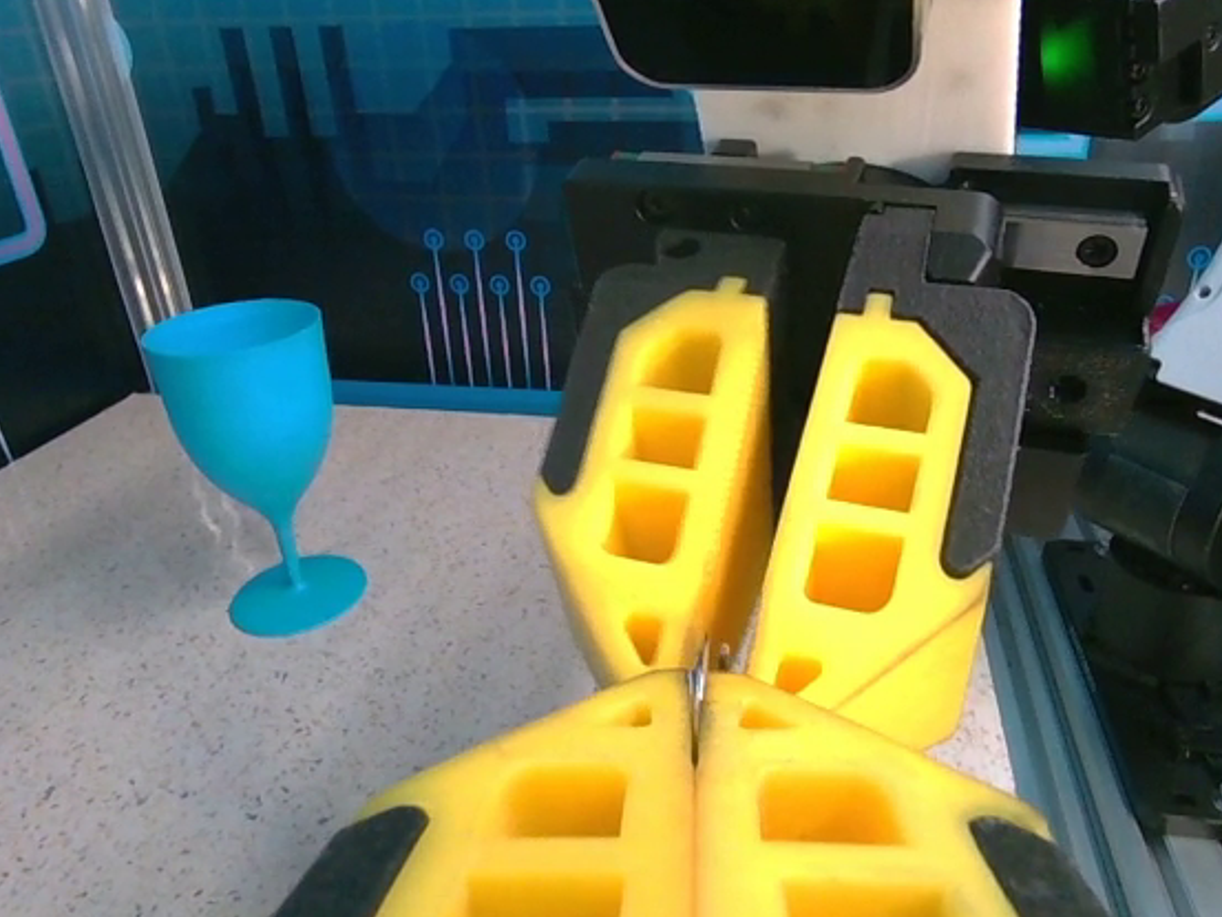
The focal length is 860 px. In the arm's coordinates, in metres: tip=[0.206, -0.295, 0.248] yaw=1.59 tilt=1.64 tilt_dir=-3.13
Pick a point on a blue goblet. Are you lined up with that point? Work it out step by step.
Blue goblet: at (239, 374)
Spot straight below the gripper: below the picture
Error right in the picture ~ -0.215 m
Error up in the picture ~ 0.295 m
Picture right, in the arm's axes = (cos(yaw), sin(yaw)) = (cos(1.59), sin(1.59)) = (-0.019, 1.000)
Picture up, in the arm's axes = (-sin(yaw), cos(yaw)) = (-1.000, -0.019)
Move = error right * picture right + error up * picture up = -0.215 * (-0.019, 1.000) + 0.295 * (-1.000, -0.019) = (-0.291, -0.221) m
New position = tip + move = (0.206, -0.295) + (-0.291, -0.221) = (-0.085, -0.516) m
Length of the move = sqrt((-0.291)**2 + (-0.221)**2) = 0.365 m
Lined up (within 0.02 m)? 0.365 >= 0.02, so no
